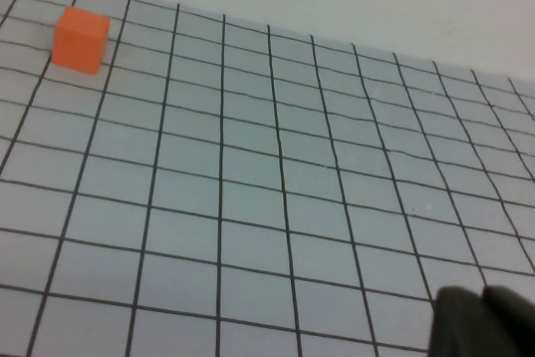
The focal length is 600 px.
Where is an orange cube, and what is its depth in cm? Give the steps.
Position in the image: (81, 34)
Edges: (71, 68), (88, 11)
Span in the image = sqrt((88 - 71)^2 + (68 - 11)^2) = 59 px
True span ≈ 4.7 cm
Distance = focal length * true span / span in the image = 600 * 4.7 / 59 = 47.8 cm
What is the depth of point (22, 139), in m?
0.405
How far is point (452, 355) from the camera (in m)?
0.098
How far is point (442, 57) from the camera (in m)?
0.658
